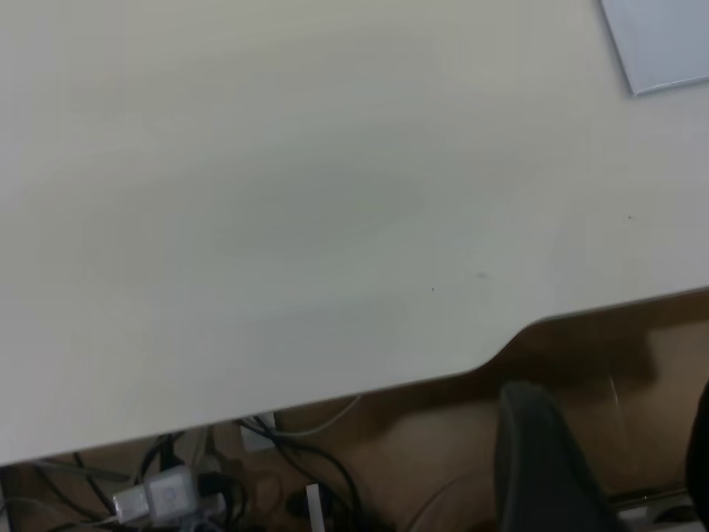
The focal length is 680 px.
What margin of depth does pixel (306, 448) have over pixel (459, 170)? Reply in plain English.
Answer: Roughly 794 mm.
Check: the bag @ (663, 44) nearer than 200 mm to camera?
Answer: No
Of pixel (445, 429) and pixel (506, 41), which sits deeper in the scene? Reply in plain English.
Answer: Pixel (445, 429), I'd say.
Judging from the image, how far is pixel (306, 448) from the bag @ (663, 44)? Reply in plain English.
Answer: approx 975 mm
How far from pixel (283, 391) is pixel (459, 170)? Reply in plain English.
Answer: I'd say 193 mm.
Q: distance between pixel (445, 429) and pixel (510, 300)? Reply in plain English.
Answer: That's roughly 870 mm.
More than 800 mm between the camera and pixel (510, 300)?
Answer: No
